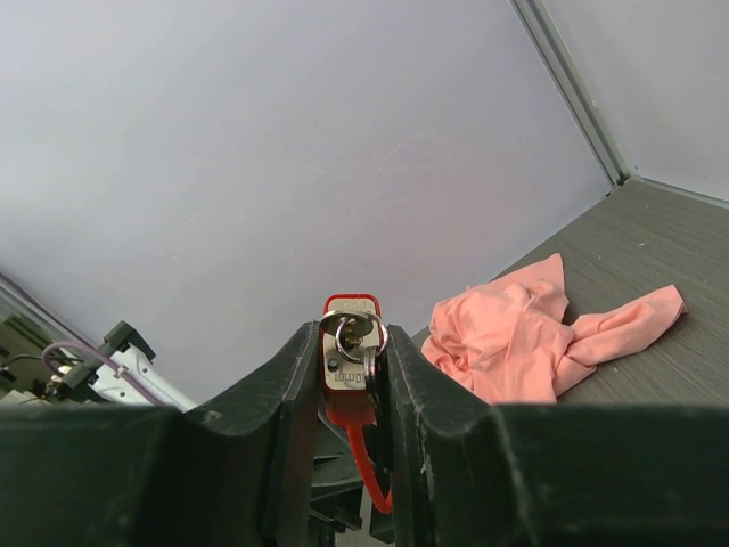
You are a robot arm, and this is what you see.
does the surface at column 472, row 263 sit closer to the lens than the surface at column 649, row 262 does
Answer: No
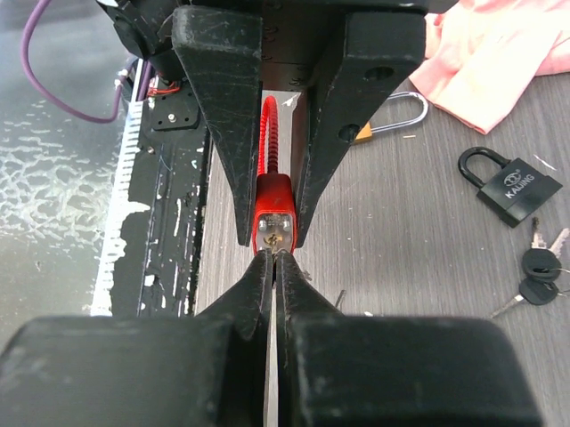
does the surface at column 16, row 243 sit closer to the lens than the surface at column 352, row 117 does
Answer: No
